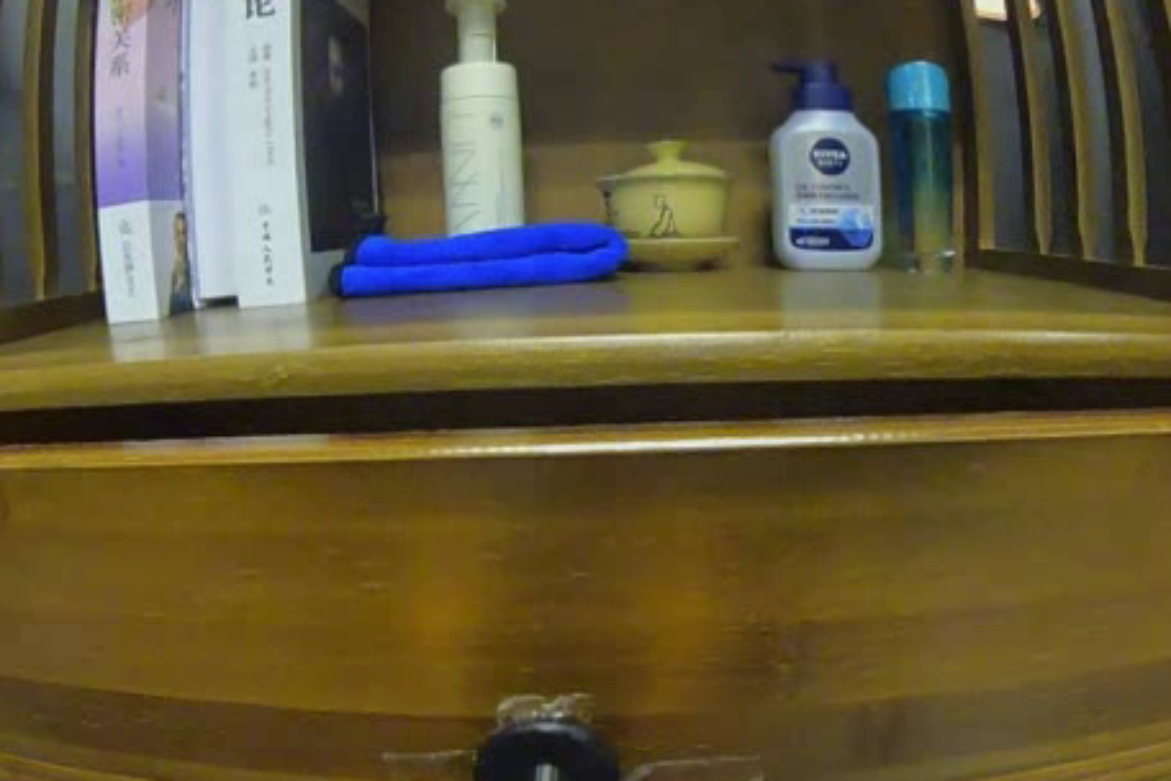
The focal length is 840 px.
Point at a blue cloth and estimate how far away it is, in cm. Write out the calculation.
Position in the image: (563, 250)
Edge pixels: (341, 268), (625, 248)
Size in the image = √((625 - 341)² + (268 - 248)²) = 285 px
True size ≈ 13.4 cm
Distance from the camera = focal length × true size / size in the image = 840 × 13.4 / 285 = 39.5 cm
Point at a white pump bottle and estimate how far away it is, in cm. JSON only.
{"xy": [484, 88], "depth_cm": 40.6}
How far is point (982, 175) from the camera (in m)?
0.46
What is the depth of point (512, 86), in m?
0.41
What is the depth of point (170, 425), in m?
0.22
